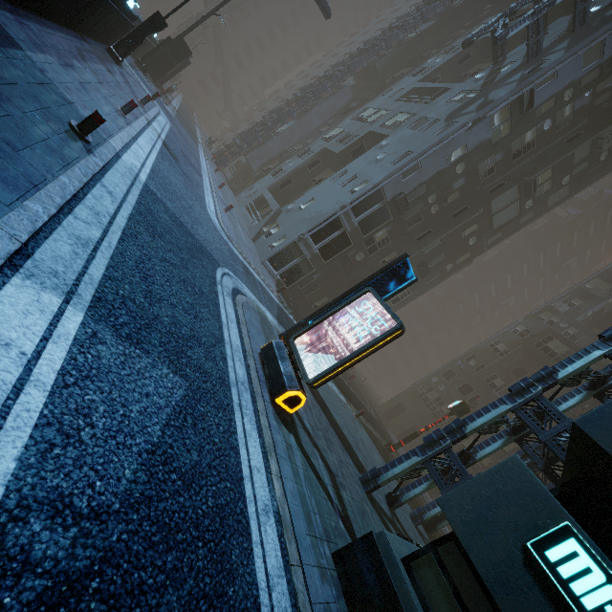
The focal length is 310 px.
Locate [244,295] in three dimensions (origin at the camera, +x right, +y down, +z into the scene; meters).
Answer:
(-2.13, -0.35, 10.56)

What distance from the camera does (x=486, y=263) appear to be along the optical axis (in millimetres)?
49438

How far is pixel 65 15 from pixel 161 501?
1393 cm

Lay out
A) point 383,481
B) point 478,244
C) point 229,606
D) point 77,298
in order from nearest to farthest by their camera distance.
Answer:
point 229,606 → point 77,298 → point 383,481 → point 478,244

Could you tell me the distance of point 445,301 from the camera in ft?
165

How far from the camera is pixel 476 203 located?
70.9 ft

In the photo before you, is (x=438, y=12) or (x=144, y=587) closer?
(x=144, y=587)

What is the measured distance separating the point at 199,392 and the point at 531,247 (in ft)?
193

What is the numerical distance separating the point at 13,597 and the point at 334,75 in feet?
123

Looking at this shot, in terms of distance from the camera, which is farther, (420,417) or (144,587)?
(420,417)

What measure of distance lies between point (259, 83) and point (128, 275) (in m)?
82.0

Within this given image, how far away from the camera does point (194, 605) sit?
2.65 meters

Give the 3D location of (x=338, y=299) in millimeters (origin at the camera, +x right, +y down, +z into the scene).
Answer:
(1140, -221, 10891)

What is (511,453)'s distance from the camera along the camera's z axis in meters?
25.9

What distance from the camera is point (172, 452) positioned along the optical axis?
3451mm

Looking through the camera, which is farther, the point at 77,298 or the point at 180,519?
the point at 77,298

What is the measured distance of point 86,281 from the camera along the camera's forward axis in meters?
3.84

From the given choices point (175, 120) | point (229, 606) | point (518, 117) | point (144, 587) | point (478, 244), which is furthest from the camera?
point (478, 244)

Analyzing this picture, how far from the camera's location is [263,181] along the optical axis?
28.1 meters

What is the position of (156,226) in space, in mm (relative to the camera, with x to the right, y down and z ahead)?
(-3427, -1829, 7008)

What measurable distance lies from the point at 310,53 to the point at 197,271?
274 feet

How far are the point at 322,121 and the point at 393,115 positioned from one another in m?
9.60

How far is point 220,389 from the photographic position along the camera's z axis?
525cm
